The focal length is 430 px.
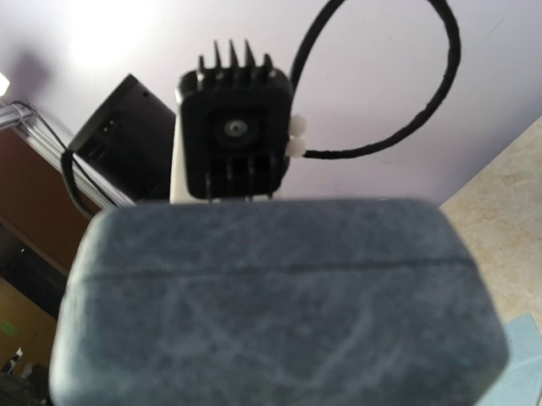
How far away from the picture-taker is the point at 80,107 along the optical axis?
818 mm

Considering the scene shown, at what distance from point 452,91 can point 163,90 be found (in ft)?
1.804

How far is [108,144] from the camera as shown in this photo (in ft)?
0.725

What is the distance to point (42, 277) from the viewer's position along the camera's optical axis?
5544 mm

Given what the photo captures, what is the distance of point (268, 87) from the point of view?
0.124 m

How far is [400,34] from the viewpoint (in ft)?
2.420

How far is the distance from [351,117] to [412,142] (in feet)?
0.437

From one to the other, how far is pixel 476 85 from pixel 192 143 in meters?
0.787

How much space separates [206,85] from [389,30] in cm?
71.8

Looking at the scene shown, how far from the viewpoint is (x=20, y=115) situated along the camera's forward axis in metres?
0.769

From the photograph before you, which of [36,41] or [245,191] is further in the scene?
[36,41]

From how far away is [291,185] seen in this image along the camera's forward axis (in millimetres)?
862

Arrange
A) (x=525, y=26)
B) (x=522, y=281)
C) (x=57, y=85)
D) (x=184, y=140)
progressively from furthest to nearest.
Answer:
(x=57, y=85) > (x=525, y=26) > (x=522, y=281) > (x=184, y=140)

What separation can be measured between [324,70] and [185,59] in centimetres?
25.6

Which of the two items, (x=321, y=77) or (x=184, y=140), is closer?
(x=184, y=140)

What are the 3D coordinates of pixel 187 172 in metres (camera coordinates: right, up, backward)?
(-0.027, 0.011, -0.145)

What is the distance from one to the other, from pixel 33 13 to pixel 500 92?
36.03 inches

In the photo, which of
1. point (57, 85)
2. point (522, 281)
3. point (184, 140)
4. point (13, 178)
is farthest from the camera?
point (13, 178)

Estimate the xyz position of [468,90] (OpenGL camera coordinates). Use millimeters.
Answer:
(387, 216, -769)

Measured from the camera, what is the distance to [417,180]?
0.843m

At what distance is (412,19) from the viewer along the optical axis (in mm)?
726

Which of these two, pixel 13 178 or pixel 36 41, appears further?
pixel 13 178

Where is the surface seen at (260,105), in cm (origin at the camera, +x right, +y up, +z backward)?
(-0.2, 2.9, -12.8)
